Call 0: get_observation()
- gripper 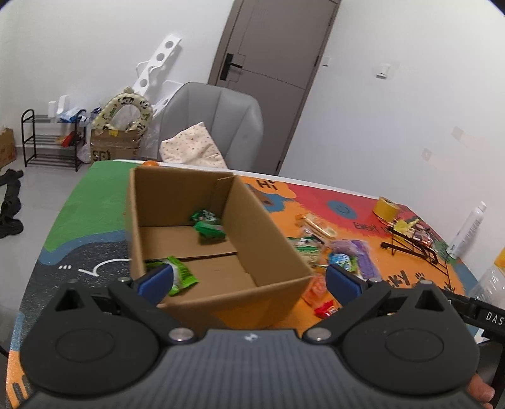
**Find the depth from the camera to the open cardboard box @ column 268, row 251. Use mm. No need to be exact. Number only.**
276

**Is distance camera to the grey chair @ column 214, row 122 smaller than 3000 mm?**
yep

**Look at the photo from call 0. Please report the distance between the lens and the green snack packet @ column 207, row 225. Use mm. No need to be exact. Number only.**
327

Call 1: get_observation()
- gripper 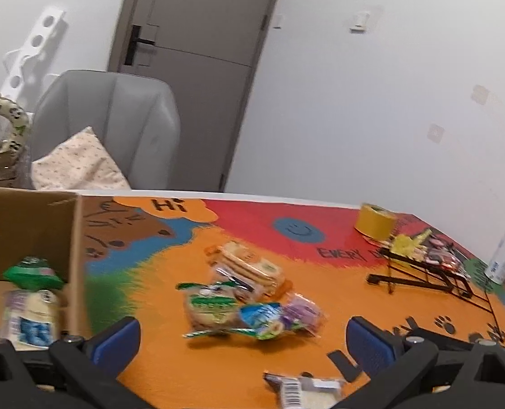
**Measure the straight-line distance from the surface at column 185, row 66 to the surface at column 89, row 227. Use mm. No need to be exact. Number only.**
1625

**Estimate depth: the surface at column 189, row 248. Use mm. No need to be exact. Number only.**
420

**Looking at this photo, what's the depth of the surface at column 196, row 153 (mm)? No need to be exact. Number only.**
2063

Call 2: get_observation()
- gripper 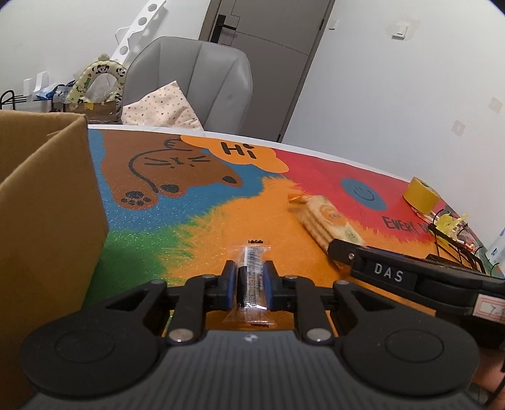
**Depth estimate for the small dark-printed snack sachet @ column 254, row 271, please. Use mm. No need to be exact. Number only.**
143

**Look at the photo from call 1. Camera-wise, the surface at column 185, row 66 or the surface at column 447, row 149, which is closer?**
surface at column 447, row 149

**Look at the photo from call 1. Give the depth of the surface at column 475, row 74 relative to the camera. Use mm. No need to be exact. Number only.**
783

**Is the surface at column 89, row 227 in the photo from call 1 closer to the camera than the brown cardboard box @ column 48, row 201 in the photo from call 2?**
nope

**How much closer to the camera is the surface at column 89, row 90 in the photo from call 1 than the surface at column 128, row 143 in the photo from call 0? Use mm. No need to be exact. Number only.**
526

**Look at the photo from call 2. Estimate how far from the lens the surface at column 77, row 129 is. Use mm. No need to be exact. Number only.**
77

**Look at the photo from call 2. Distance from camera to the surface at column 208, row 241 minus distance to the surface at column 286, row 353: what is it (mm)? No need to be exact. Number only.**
137

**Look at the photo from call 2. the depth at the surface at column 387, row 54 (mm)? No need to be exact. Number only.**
856

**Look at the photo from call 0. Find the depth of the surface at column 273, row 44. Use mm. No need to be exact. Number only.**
1560

